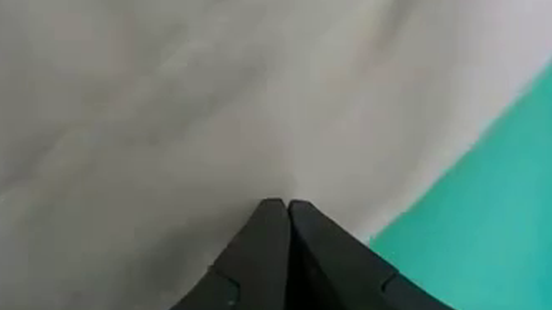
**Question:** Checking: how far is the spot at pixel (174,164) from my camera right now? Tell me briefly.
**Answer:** Maybe 11.2cm.

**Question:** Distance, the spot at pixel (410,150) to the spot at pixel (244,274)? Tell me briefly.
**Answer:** It's about 7.6cm.

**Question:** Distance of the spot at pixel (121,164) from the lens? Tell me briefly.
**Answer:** It's roughly 10.7cm from the lens.

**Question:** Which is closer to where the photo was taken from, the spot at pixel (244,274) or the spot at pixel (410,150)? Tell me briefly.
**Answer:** It looks like the spot at pixel (244,274) is nearer.

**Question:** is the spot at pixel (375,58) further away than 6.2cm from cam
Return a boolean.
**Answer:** True

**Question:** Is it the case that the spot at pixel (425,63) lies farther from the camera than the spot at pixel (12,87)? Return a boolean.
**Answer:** True

